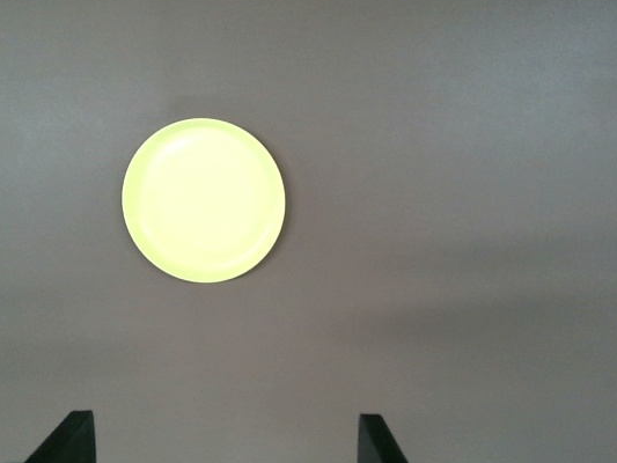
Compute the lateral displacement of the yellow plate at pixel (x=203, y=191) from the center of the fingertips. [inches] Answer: left: 2.1 inches
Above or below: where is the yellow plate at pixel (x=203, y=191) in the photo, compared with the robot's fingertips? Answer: above
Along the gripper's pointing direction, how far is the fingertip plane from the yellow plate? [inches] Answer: 14.4 inches
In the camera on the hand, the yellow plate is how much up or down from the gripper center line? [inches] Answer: up: 3.9 inches
